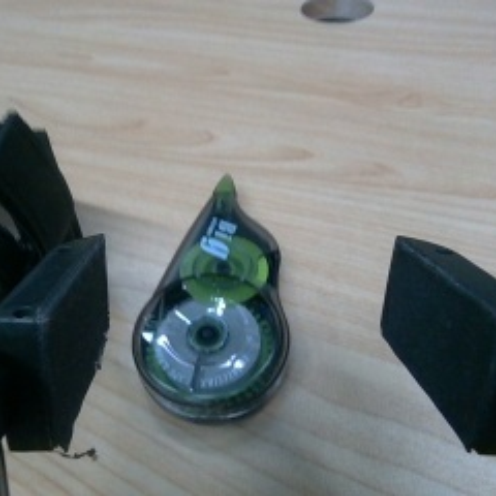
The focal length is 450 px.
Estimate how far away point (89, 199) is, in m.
0.210
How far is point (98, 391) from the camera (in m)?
0.147
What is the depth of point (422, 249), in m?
0.092
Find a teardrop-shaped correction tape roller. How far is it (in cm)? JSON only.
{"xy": [209, 335], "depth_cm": 13.9}
